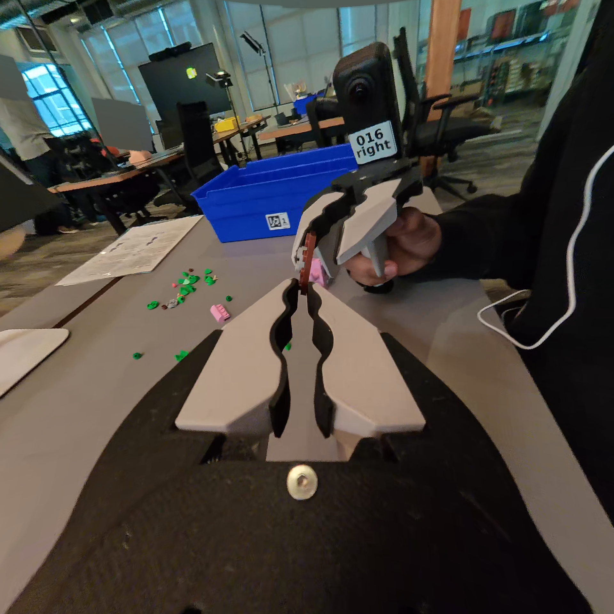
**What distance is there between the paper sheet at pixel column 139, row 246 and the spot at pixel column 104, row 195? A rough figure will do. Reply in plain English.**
The spot at pixel column 104, row 195 lies at a distance from the paper sheet at pixel column 139, row 246 of about 2096 mm.

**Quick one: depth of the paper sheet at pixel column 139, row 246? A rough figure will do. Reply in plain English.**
Looking through the camera, the paper sheet at pixel column 139, row 246 is about 603 mm away.

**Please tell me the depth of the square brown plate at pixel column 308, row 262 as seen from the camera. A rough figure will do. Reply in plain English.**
The range from the camera to the square brown plate at pixel column 308, row 262 is 143 mm.

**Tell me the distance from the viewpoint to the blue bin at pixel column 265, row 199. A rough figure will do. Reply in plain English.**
The blue bin at pixel column 265, row 199 has a depth from the camera of 443 mm.

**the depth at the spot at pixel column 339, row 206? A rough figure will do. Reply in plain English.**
The distance between the camera and the spot at pixel column 339, row 206 comes out to 211 mm.

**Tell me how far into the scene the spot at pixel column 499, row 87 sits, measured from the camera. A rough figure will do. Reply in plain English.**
As far as I can tell, the spot at pixel column 499, row 87 is 4551 mm from the camera.

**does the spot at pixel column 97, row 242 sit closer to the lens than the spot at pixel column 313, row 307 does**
No

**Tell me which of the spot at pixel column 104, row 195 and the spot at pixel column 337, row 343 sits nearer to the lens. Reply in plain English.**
Looking at the spot at pixel column 104, row 195 and the spot at pixel column 337, row 343, what sits nearer the lens is the spot at pixel column 337, row 343.

